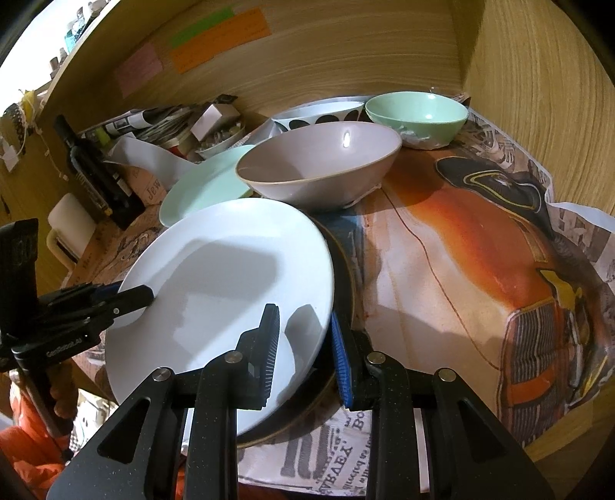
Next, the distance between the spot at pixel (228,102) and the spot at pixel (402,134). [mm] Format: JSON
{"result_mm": 322}
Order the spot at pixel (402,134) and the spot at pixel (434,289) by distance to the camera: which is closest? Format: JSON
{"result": "spot at pixel (434,289)"}
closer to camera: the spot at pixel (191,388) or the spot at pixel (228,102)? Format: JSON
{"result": "spot at pixel (191,388)"}
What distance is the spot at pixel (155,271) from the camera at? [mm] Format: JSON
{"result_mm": 187}
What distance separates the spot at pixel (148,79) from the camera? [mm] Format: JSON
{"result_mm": 320}
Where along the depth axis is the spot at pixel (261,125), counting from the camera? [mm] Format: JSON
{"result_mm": 350}
